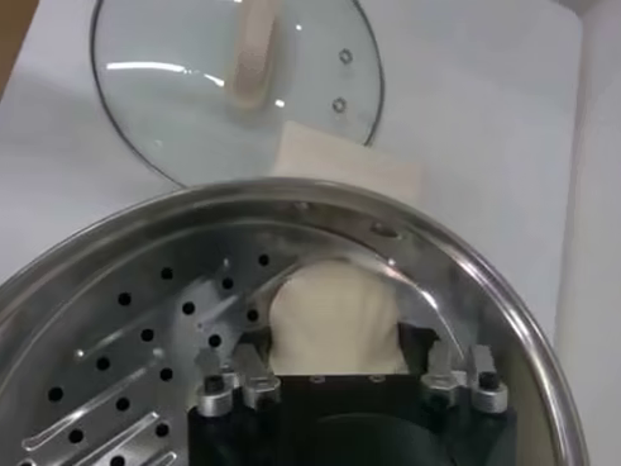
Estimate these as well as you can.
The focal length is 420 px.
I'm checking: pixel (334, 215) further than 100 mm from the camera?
yes
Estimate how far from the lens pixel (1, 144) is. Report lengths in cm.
Close to 35 cm.
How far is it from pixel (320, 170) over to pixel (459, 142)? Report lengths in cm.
approx 29 cm
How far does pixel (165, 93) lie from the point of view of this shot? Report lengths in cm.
39 cm from the camera.
